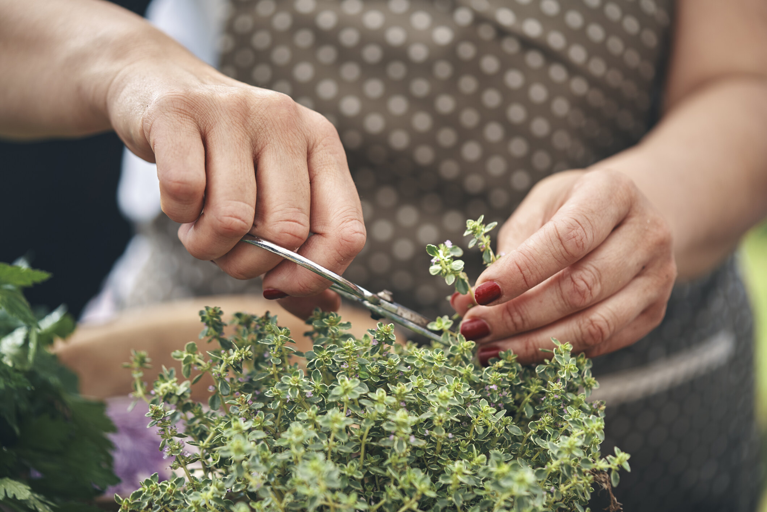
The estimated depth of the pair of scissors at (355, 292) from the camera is 24 centimeters.
